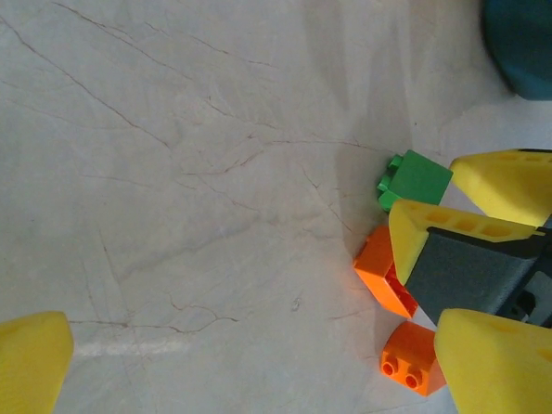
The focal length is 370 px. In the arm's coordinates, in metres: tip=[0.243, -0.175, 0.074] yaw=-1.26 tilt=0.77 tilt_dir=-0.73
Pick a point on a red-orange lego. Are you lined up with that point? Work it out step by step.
Red-orange lego: pixel (373, 265)
Where the gripper would land if lowered vertically: (154, 275)
Offset right in the image ~ 0.121 m
Offset up in the image ~ -0.016 m (as if seen from straight overhead; perspective puts the point's pixel above the landing spot)
Image right, in the arm's axes = (cos(yaw), sin(yaw)) = (cos(-1.26), sin(-1.26)) = (0.306, -0.952)
Image up, in the arm's axes = (-sin(yaw), cos(yaw)) = (0.952, 0.306)
Move = offset right * image right + offset up * image up = 0.121 * (0.306, -0.952) + (-0.016) * (0.952, 0.306) = (0.022, -0.120) m
Target = tip + move = (0.243, -0.175) + (0.022, -0.120) = (0.265, -0.295) m
Distance to move = sqrt(0.022**2 + (-0.120)**2) = 0.122 m
Lined up (within 0.02 m)? 0.122 >= 0.02, so no
